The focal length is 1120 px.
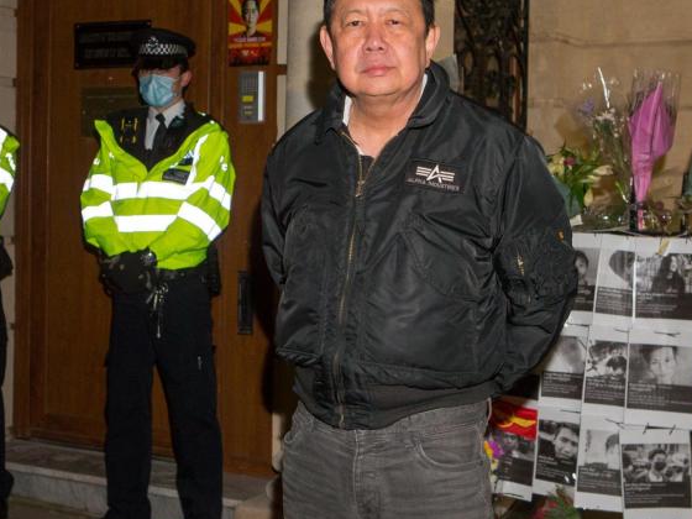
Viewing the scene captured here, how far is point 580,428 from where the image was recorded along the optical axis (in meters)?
4.45

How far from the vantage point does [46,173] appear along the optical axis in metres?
6.44

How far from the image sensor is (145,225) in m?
5.00

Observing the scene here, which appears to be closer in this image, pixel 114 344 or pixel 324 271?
pixel 324 271

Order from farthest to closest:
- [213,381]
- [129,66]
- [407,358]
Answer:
[129,66] → [213,381] → [407,358]

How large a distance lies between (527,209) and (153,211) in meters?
2.53

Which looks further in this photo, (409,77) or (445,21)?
(445,21)

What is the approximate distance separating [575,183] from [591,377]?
0.79 meters

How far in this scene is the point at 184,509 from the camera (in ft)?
16.9

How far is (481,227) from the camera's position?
9.19 feet

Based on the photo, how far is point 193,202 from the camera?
494 centimetres

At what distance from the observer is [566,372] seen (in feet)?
14.8

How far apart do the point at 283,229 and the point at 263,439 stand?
294 cm

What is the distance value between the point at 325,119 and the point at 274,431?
2.80m

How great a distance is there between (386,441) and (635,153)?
7.28 feet

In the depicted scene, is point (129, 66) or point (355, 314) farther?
point (129, 66)

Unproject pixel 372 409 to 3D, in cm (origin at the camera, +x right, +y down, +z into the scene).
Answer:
(6, 37, 275)

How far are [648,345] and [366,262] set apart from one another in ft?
6.42

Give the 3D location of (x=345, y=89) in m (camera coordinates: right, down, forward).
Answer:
(0.00, -0.45, 2.94)

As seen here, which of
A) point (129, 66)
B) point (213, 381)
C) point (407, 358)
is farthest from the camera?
point (129, 66)

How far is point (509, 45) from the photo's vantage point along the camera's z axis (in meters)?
5.75

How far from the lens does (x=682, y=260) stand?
4321mm

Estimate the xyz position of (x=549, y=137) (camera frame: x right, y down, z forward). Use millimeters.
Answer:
(1209, -727, 6761)
